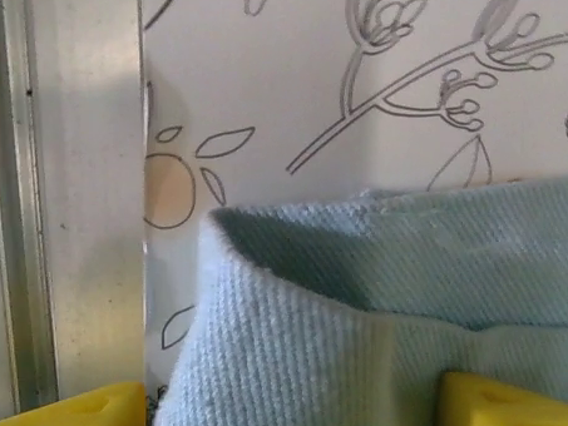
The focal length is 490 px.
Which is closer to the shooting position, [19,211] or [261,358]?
[261,358]

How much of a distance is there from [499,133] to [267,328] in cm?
5.5

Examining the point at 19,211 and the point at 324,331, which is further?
the point at 19,211

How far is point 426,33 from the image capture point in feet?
0.277

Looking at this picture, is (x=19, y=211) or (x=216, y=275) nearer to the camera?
(x=216, y=275)

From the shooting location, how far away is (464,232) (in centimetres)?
8.7

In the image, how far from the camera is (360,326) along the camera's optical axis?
0.233 feet

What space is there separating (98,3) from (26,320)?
6.5 cm

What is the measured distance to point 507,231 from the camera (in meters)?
0.088

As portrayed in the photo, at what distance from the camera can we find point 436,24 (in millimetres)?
84

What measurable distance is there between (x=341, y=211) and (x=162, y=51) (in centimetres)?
3.9

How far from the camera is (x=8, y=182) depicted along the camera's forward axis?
0.310ft

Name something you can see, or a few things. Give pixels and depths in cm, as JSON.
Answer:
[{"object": "side rail", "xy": [79, 172], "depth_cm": 9.3}]

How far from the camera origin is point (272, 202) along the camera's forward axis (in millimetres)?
87

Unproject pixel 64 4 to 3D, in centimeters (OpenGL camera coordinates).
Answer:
(-3.9, 3.7, -8.7)

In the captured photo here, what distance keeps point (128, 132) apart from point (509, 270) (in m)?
0.075

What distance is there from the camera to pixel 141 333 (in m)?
0.101

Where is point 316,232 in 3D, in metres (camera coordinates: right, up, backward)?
(0.006, -0.003, -0.084)
